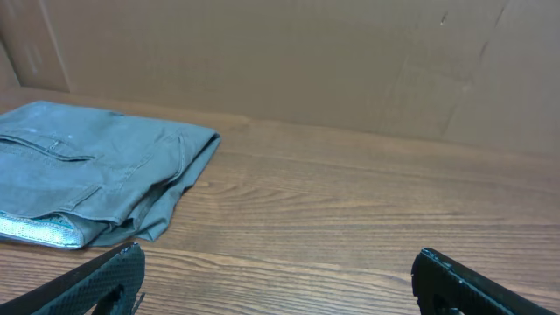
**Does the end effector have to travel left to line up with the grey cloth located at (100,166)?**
Yes.

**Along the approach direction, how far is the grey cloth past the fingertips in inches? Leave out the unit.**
8.8

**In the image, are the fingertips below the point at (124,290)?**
No.

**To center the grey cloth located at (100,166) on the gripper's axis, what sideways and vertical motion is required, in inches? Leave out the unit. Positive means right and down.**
(-8.4, 3.3)

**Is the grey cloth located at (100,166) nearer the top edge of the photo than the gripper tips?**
Yes.

